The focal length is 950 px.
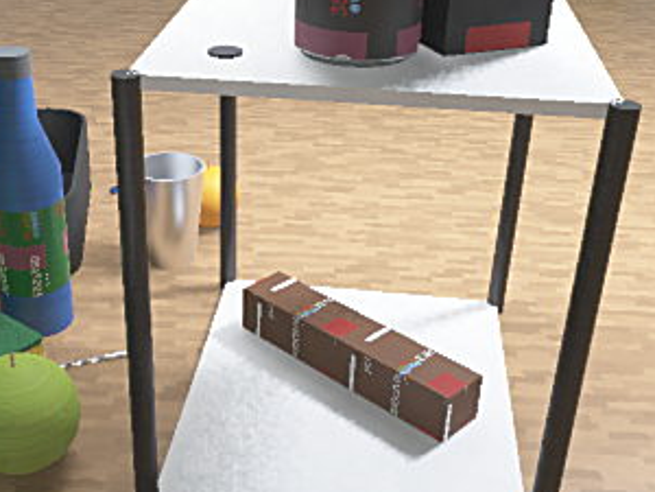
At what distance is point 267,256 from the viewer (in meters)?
0.906

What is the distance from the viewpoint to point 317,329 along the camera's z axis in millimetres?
716

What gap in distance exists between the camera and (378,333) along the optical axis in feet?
2.342

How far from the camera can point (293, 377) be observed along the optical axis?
0.724 metres

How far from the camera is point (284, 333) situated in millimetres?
744

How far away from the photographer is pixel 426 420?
667 mm

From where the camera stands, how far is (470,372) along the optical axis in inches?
26.61

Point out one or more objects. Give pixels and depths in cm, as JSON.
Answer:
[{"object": "bottle", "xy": [25, 202], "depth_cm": 70.6}, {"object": "box", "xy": [363, 355], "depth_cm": 69.0}]

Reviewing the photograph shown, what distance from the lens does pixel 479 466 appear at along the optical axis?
646mm
